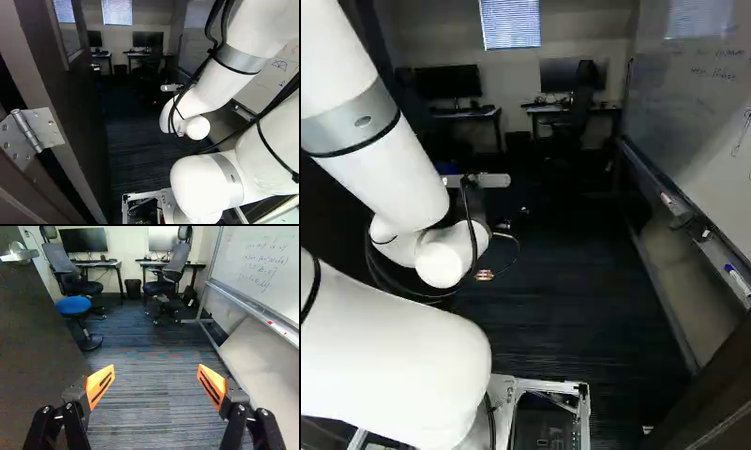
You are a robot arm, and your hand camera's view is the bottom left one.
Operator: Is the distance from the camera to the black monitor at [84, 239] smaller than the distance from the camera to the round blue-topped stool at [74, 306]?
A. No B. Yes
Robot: A
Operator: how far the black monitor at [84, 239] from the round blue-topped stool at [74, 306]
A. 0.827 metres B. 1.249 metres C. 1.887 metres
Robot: C
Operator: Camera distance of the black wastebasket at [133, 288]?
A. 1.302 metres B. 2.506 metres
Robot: B
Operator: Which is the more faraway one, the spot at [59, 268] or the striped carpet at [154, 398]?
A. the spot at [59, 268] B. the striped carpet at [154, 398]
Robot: A
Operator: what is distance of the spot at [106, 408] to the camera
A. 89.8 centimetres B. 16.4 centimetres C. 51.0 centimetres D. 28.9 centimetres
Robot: A
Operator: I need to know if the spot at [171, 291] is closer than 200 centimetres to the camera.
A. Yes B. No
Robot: A
